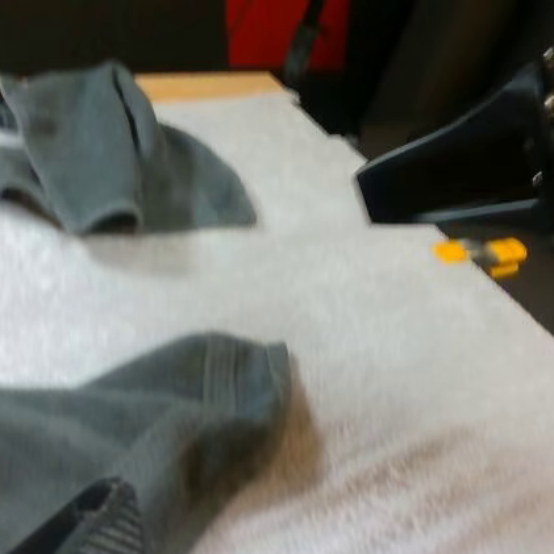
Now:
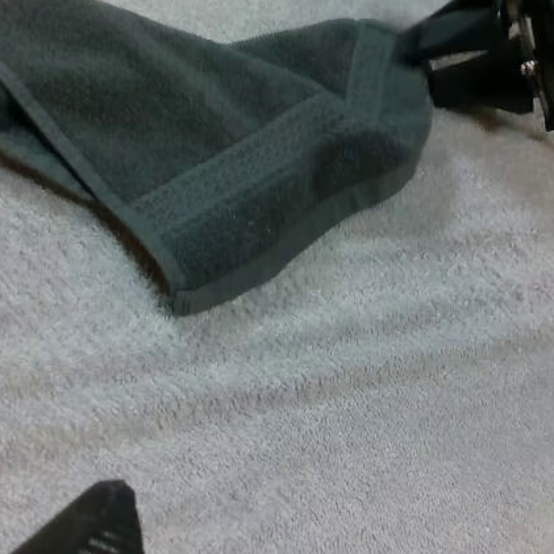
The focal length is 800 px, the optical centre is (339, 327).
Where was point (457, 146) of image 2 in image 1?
[315, 404]
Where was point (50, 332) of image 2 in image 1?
out of view
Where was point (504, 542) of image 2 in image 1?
out of view
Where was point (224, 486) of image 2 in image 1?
out of view
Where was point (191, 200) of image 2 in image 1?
hidden
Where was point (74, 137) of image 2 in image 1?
out of view
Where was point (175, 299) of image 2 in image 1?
out of view
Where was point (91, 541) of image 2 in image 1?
on the gripper
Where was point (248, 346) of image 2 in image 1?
out of view
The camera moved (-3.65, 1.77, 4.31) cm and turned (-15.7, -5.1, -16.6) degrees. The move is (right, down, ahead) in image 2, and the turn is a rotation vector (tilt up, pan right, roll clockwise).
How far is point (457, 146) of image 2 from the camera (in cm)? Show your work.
Same point in image 1: (315, 404)
Lens distortion: small
Without the rotation = (315, 404) rotated by (15.7, 5.1, 16.6) degrees = (397, 186)
Disparity in x = 397 - 457 = -60 px
Pixels from centre = 397 - 339 = 58 px
Depth = (focal length * move right - pixels from centre * move ahead) / disparity = (800 * (-3.65) - 58 * 4.31) / (-60) = (-2920 - 249.98) / (-60) = -3169.98 / (-60) = 52.8 cm
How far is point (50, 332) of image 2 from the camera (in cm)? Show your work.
Same point in image 1: out of view, so can't triangulate
Depth by eye: about 35.7 cm
